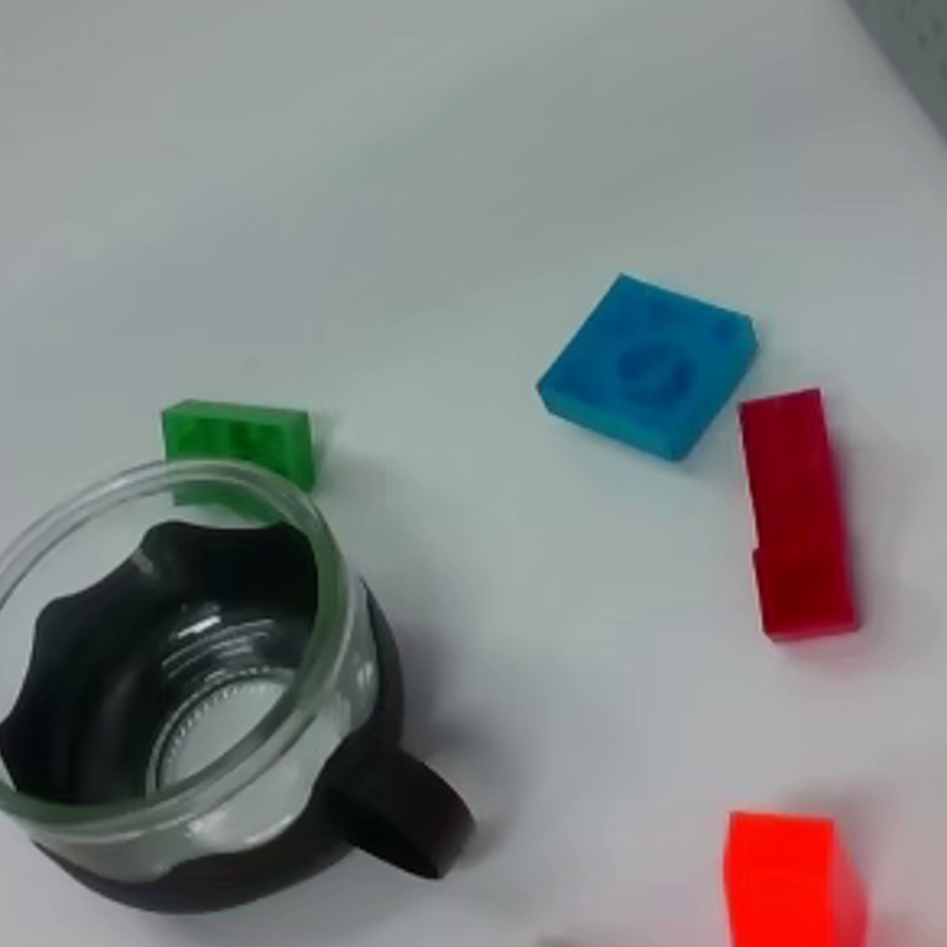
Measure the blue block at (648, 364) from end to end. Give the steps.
Physical size ≈ 3.3 cm
Endpoints: (578, 334), (727, 398)
Size in the image = √((727 − 578)² + (398 − 334)²) = 162 px
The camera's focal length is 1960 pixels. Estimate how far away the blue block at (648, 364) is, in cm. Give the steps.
Distance from the camera = focal length × physical size / size in the image = 1960 × 3.3 / 162 = 39.9 cm
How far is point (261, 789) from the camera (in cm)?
32.1
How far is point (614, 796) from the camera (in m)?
0.344
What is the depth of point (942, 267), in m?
0.387
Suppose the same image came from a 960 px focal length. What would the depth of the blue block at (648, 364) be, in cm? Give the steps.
Distance from the camera = focal length × physical size / size in the image = 960 × 3.3 / 162 = 19.6 cm
